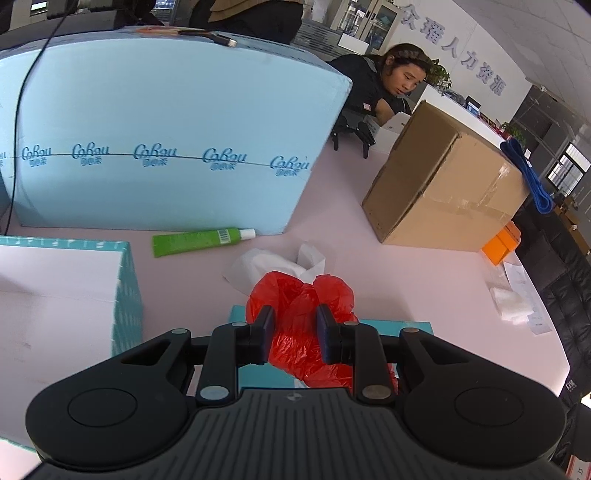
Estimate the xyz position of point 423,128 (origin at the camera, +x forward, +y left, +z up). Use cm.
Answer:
(42.3, -23.2, 21.4)

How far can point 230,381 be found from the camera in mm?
65

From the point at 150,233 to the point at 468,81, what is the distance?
5268mm

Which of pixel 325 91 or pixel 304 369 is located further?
pixel 325 91

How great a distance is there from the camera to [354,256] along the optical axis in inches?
19.25

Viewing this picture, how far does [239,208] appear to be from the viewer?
382 millimetres

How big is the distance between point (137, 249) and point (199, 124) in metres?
0.196

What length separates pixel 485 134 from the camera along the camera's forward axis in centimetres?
255.7

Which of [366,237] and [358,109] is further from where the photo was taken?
[358,109]

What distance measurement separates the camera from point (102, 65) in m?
0.179

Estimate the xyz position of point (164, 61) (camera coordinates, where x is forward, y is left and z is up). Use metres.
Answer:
(0.203, 0.127, 0.183)

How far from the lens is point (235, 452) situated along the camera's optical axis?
0.042m

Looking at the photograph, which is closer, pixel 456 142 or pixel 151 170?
pixel 151 170

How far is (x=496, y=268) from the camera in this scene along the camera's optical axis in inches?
27.03

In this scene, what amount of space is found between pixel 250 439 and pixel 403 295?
46.6cm

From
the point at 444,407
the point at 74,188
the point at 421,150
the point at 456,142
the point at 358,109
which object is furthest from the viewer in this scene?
the point at 358,109

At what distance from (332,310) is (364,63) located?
106.7 cm

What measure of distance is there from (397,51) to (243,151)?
90.7 centimetres

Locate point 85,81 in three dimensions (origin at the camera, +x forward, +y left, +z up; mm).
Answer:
(183, 215, 172)

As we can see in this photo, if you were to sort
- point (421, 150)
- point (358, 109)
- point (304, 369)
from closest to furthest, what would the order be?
point (304, 369) < point (421, 150) < point (358, 109)

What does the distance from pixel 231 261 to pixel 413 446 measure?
0.367 metres

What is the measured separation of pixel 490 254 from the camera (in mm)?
697

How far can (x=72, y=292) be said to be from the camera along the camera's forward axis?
9.04 inches
